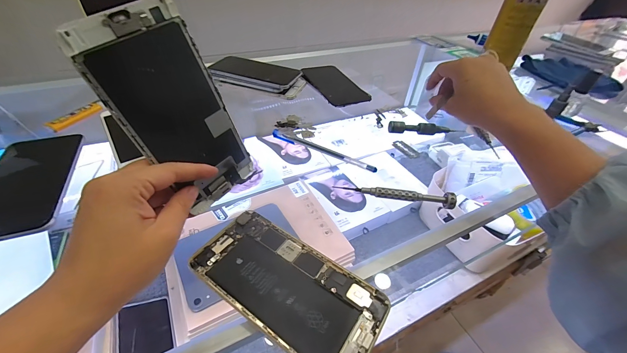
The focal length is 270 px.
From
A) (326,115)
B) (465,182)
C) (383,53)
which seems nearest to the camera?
(326,115)

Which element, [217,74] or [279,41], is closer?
[217,74]

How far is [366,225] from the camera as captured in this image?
0.585m

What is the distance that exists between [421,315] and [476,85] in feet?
1.308

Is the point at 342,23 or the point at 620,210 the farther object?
the point at 342,23

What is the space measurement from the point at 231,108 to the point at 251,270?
1.829 ft

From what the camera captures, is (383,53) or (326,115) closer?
(326,115)

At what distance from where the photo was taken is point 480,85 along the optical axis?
0.290 metres

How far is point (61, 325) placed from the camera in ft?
0.485

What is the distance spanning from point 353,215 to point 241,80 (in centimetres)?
34.0

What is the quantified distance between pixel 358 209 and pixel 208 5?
6.414 feet

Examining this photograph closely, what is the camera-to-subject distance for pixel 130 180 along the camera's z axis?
17.5 centimetres

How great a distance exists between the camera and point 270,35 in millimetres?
2123

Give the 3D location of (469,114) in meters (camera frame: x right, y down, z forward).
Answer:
(0.174, -0.069, 0.307)

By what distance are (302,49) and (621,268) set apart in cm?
222.4

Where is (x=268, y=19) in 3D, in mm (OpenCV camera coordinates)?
(-333, -1168, 2050)

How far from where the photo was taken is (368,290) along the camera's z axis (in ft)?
0.730

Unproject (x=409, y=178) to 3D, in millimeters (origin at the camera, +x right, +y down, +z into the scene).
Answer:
(235, 5, 670)

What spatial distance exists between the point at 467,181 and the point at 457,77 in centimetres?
35.2

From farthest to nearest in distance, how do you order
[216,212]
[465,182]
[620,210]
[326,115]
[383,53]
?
[383,53], [465,182], [216,212], [326,115], [620,210]

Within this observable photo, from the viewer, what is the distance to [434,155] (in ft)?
2.582

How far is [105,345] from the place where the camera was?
0.390 m

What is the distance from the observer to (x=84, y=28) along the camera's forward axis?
0.160m
